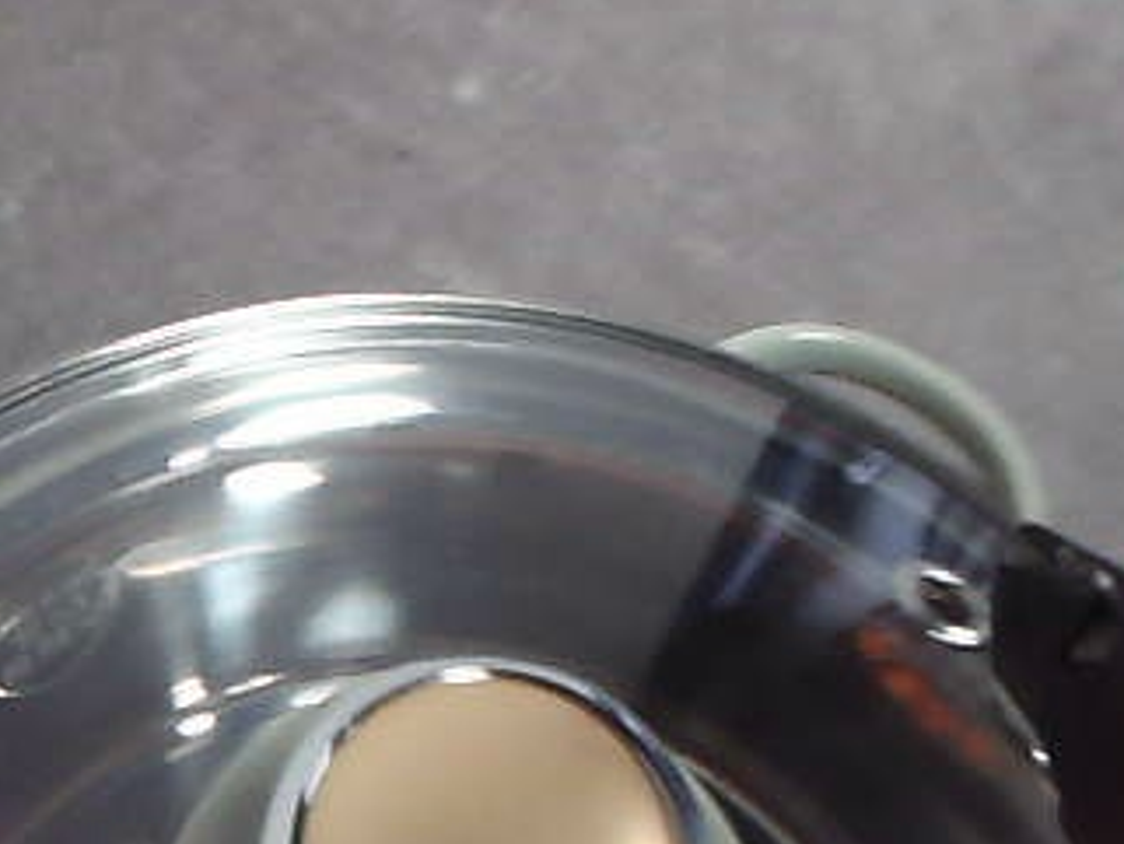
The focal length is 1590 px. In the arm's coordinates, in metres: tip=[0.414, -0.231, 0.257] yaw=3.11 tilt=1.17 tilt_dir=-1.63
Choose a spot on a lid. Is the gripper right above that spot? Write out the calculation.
Lid: at (239, 516)
Going straight down, the gripper lands at: (447, 839)
Offset right in the image ≈ -0.033 m
Offset up in the image ≈ 0.087 m
Image right, in the arm's axes = (cos(yaw), sin(yaw)) = (cos(3.11), sin(3.11)) = (-1.000, 0.032)
Image up, in the arm's axes = (-sin(yaw), cos(yaw)) = (-0.032, -1.000)
Move = offset right × image right + offset up × image up = -0.033 × (-1.000, 0.032) + 0.087 × (-0.032, -1.000) = (0.030, -0.088) m
Goal = tip + move = (0.414, -0.231) + (0.030, -0.088) = (0.444, -0.319) m
Distance to move = √(0.030² + (-0.088)²) = 0.093 m
Lined up (within 0.02 m)? 0.093 ≥ 0.02, so no
